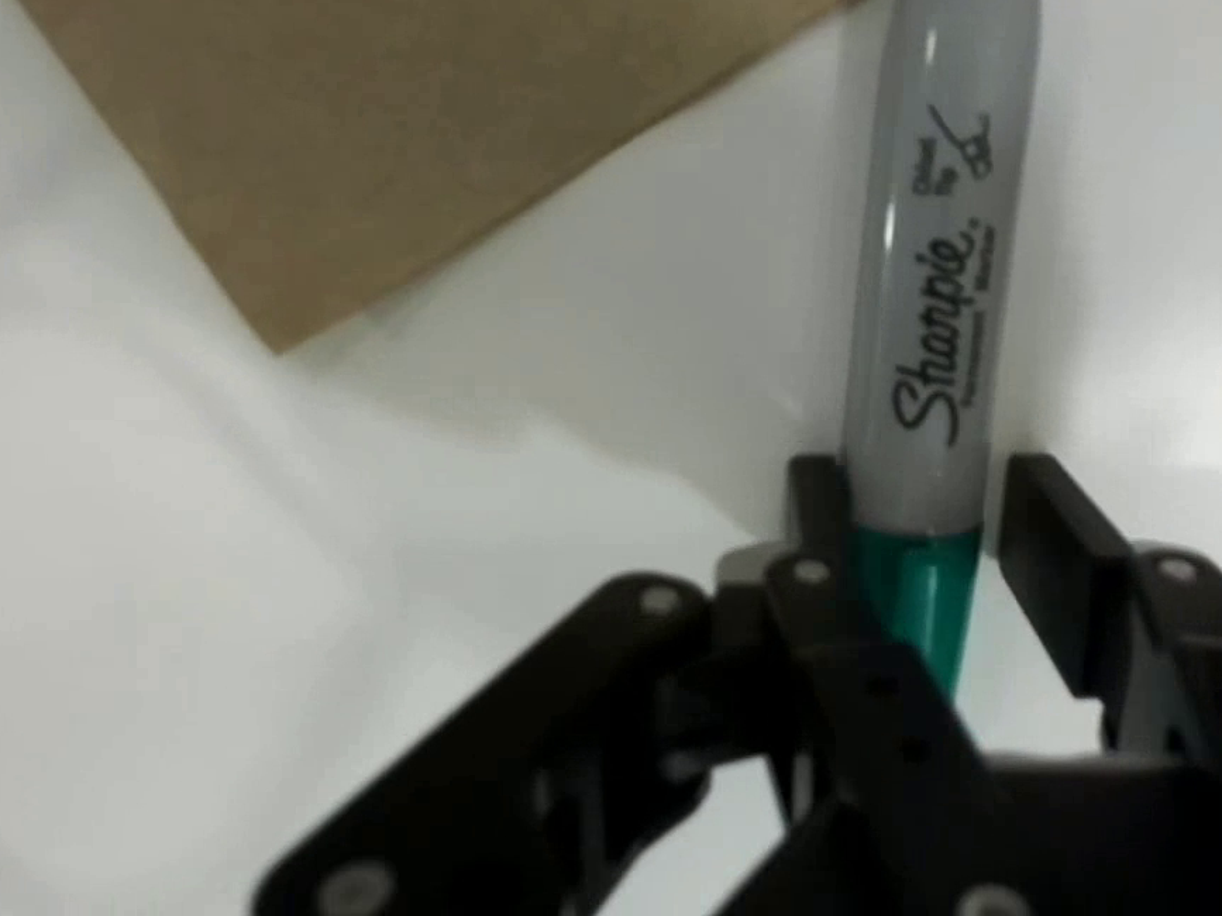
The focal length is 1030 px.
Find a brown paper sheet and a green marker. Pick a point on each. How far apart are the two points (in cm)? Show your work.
Brown paper sheet: pixel (362, 65), depth ~ 14.7 cm
Green marker: pixel (957, 72), depth ~ 13.8 cm
Gap in the image plane ~ 8.3 cm
Depth gap = 14.7 - 13.8 = 0.9 cm
Straight-line distance = sqrt(gap in the image plane**2 + depth gap**2) = sqrt(8.3**2 + 0.9**2) = 8.3 cm
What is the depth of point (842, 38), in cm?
14.7
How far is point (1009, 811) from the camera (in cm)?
7.9
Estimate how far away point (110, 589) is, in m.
0.180
